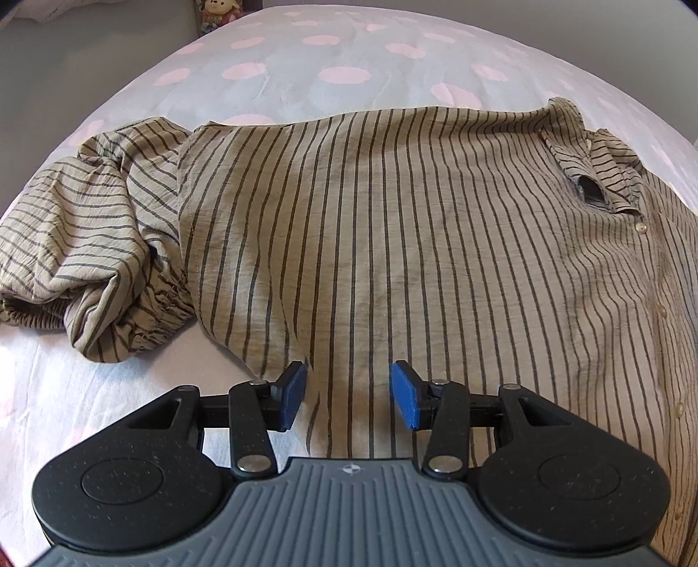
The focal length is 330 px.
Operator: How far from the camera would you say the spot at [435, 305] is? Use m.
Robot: 0.20 m.
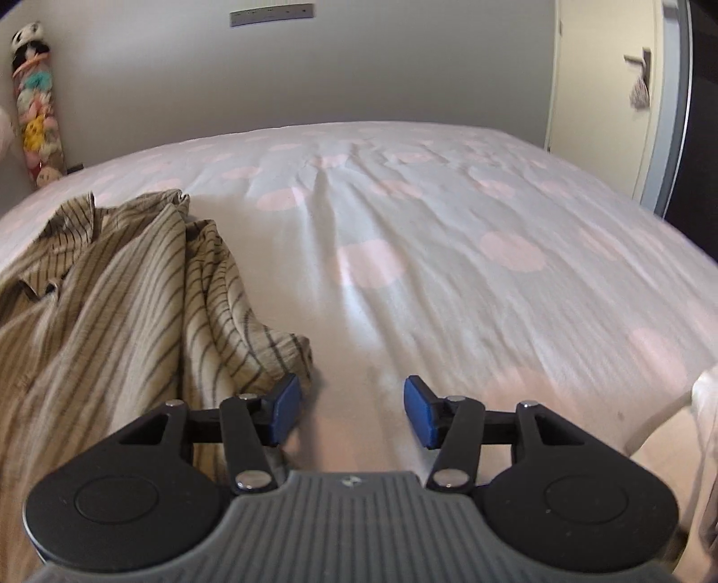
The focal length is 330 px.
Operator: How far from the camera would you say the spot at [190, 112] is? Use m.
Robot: 1.45 m.
